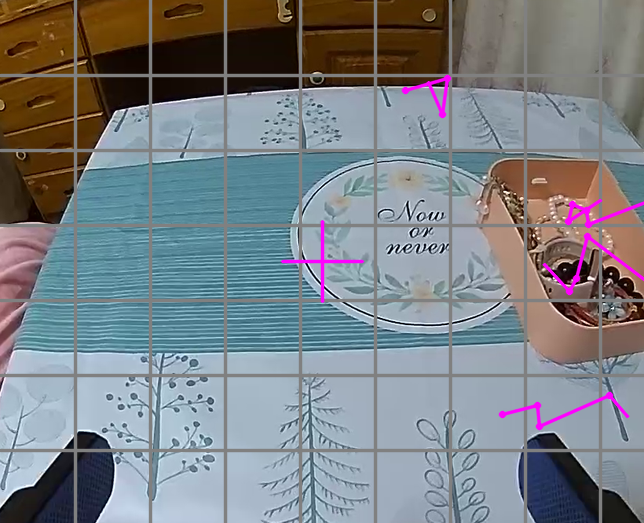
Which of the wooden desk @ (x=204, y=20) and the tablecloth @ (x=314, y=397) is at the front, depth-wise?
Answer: the tablecloth
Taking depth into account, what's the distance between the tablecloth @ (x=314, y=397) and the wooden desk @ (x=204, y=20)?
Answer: 94.6 cm
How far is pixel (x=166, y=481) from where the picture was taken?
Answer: 26.4 cm
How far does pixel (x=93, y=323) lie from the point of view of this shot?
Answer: 34.6 cm
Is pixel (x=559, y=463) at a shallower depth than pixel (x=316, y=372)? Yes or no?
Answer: yes
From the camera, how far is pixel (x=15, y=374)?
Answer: 31.4 cm
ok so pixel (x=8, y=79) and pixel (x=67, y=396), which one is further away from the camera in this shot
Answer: pixel (x=8, y=79)
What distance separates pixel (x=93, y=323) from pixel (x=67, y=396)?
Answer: 6.5 cm
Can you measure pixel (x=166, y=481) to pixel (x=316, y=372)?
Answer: 12.1 cm
